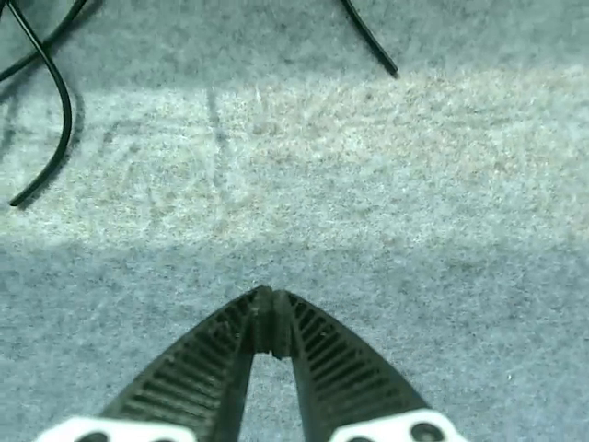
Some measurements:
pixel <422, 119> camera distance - 0.20 m
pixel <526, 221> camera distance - 0.20 m
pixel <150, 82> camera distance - 0.21 m
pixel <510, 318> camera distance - 0.20 m
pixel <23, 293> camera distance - 0.21 m
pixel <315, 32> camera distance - 0.21 m
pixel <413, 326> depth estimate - 0.20 m
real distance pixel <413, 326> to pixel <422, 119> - 0.10 m
